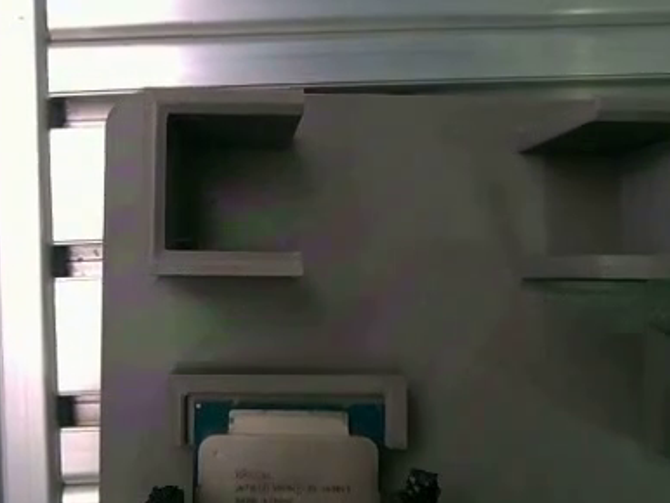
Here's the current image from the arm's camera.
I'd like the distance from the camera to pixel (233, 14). Depth: 18.4 cm.
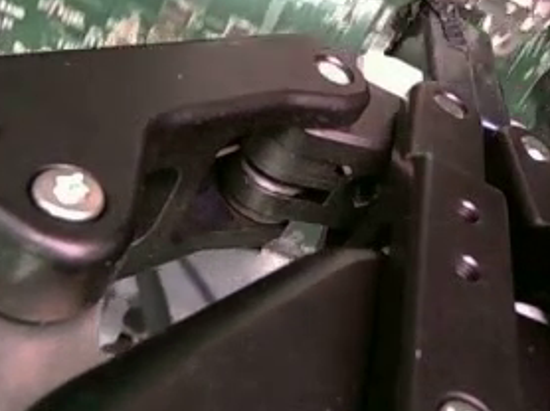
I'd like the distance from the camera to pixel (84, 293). Depth: 7.8 cm.
